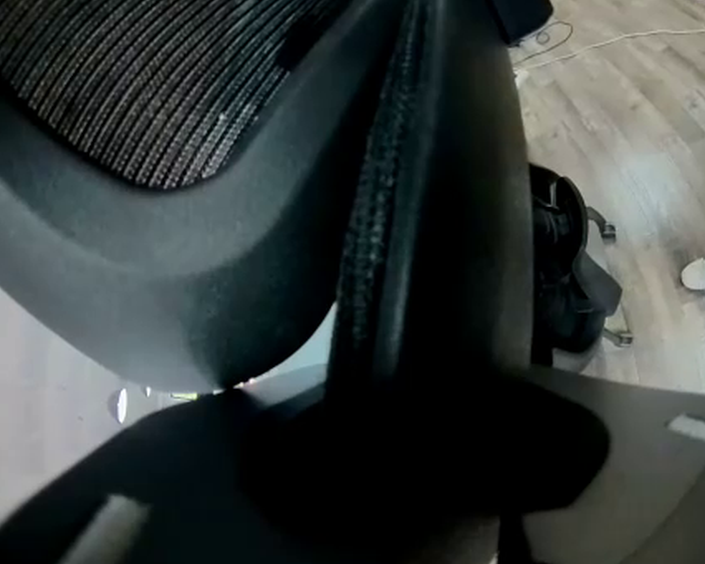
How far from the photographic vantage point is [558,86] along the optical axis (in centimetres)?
72.1

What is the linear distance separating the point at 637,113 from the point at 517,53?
0.976 meters

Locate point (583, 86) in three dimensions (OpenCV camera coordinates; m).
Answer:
(1.043, -0.893, 0.606)

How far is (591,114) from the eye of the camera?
595 mm

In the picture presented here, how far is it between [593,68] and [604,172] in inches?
24.73

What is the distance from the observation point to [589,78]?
1.869 ft

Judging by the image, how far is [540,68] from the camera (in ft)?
2.631

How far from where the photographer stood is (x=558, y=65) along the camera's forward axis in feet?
2.307

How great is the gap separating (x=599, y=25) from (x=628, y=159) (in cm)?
94.2

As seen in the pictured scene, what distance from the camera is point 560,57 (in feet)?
2.249

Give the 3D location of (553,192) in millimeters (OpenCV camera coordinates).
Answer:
(260, -110, 243)

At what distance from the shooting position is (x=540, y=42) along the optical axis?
0.779m

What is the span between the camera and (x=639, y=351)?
46.8cm

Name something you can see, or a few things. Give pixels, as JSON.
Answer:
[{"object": "backrest", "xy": [429, 187]}]

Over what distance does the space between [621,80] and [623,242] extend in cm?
79.0
